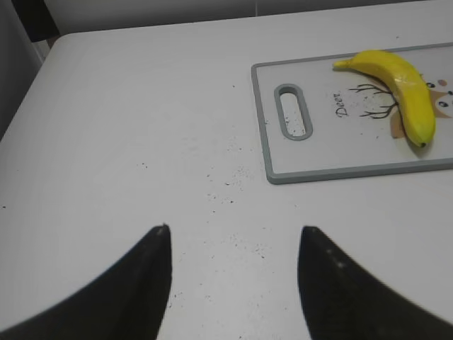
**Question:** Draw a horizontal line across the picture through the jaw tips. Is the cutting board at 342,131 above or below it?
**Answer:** Above.

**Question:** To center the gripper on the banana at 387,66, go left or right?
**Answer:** Right.

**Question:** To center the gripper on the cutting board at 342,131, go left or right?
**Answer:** Right.

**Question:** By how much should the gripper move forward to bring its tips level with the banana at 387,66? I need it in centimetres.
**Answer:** Approximately 38.2cm.

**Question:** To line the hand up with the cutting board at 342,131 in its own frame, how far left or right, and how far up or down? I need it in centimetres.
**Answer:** Right 13.9cm, down 4.8cm.

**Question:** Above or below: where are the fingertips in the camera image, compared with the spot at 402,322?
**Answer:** Above.

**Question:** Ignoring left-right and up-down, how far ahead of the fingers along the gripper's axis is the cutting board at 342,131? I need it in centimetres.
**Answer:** Approximately 32.5cm.

